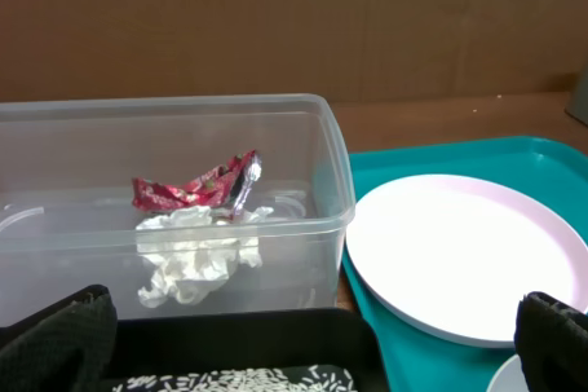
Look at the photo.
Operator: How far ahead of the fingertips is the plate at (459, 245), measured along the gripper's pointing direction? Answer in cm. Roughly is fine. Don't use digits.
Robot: twenty-one centimetres
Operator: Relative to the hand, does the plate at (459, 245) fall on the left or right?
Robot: right
